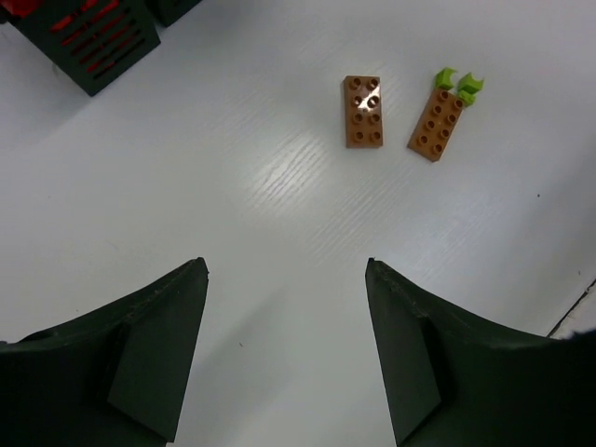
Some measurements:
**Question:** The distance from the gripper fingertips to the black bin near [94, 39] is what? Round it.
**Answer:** 9 in

